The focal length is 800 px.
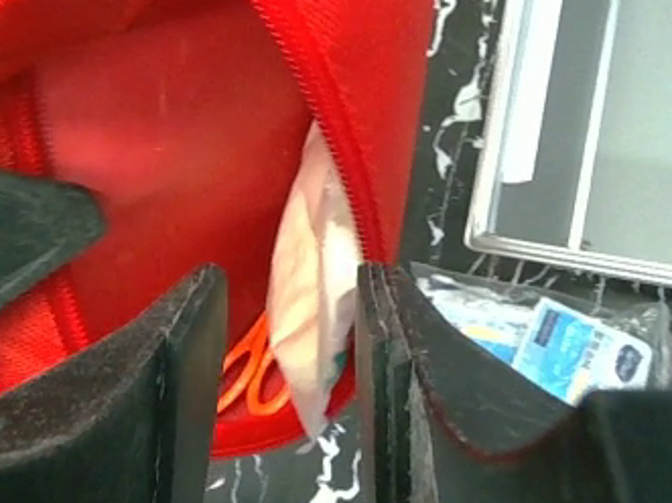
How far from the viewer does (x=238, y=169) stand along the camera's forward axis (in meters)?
0.177

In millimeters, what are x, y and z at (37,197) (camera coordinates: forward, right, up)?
(164, -62, 11)

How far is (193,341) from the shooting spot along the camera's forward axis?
10.6 centimetres

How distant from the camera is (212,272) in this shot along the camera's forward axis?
132 millimetres

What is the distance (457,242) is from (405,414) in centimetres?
29.6

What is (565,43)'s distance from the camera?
0.923 ft

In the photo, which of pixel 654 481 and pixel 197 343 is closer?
pixel 654 481

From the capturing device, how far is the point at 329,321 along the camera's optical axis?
0.508ft

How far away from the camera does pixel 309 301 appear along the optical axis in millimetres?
155

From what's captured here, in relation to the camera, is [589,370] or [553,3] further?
[589,370]

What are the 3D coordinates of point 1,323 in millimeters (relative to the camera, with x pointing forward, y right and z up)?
(174, -73, -15)

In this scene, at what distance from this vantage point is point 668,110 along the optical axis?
0.325 metres

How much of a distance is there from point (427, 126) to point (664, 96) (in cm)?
10.8

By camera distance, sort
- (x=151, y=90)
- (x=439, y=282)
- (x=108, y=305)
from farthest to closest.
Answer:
(x=439, y=282), (x=108, y=305), (x=151, y=90)

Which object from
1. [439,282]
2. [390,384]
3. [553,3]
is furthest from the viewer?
[439,282]

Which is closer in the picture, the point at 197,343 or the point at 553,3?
the point at 197,343

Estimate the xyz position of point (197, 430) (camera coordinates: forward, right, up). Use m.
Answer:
(0.107, -0.018, -0.024)

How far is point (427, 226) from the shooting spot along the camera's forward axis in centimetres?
37.7

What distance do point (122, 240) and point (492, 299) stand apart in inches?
8.38

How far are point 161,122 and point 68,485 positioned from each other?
0.416 ft

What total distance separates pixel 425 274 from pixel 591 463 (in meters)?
0.340

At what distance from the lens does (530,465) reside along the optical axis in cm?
4.4
